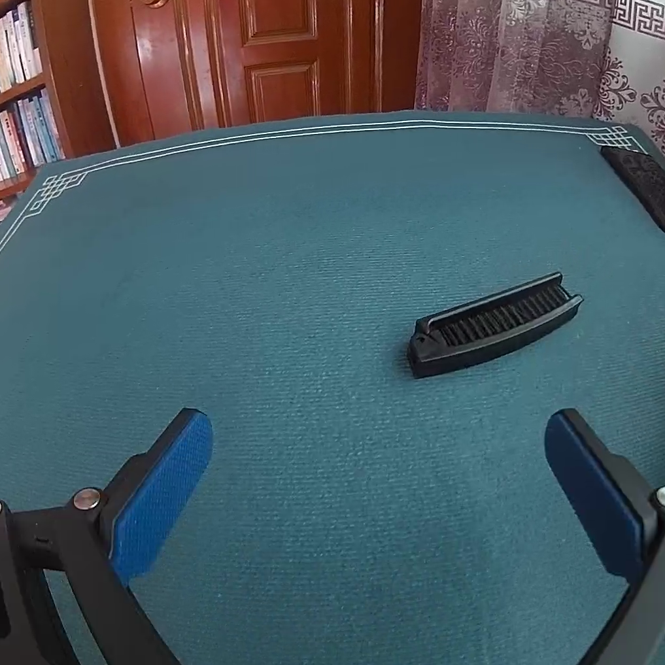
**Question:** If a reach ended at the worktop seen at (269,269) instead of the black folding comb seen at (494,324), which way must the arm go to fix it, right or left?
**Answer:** right

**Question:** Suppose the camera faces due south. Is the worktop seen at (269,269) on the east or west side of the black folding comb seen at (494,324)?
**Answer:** east

